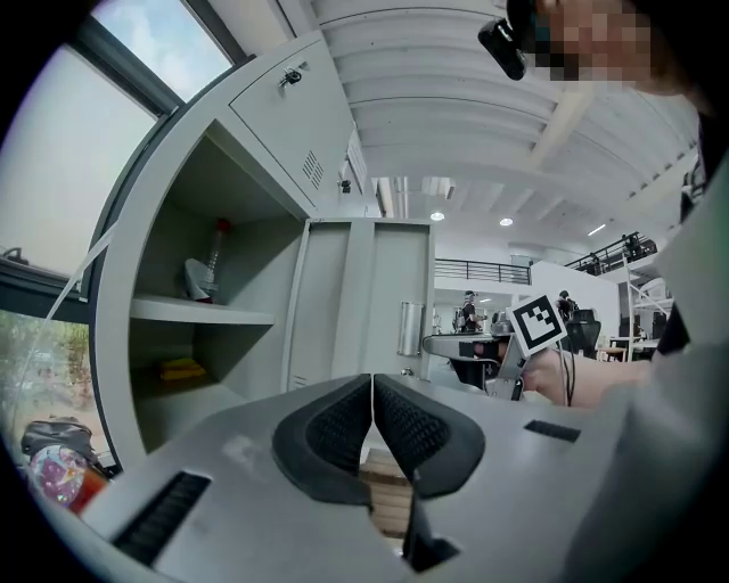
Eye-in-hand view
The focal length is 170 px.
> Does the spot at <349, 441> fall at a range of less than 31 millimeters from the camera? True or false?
False
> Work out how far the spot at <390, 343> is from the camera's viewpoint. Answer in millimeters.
~297 millimeters
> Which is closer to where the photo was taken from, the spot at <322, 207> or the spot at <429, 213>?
The spot at <322, 207>
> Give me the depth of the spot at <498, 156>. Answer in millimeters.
~1138 millimeters
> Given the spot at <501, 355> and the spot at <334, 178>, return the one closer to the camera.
The spot at <501, 355>
